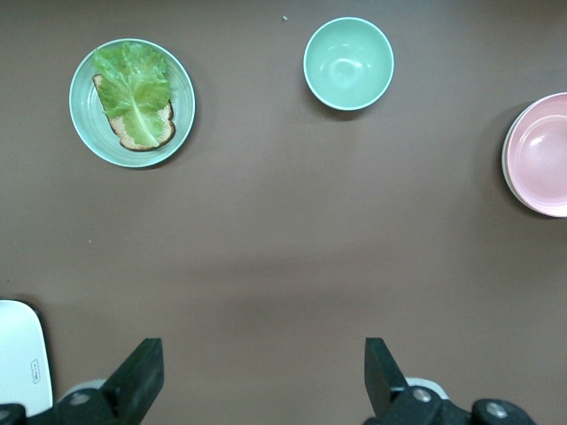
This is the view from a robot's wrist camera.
the point at [303, 83] camera range (centimeters):
55.8
depth to the point at [430, 135] (centimeters):
56.5
the point at [233, 89]–the point at [330, 135] distance (centimeters):
17.5
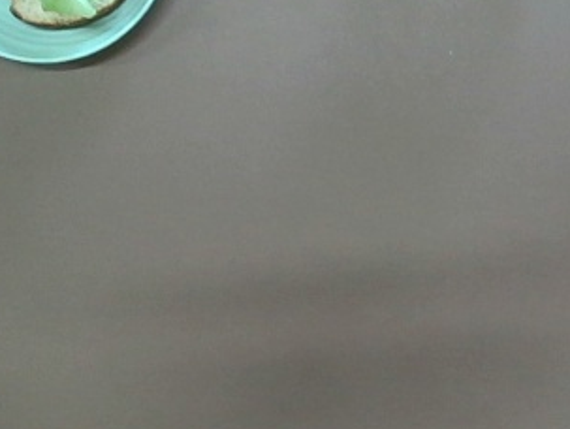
the point at [555, 224] camera range (centimeters):
55.0
depth to the point at [181, 317] (centimeters):
59.8
the point at [555, 224]–the point at [569, 322] distance (centimeters):
8.0
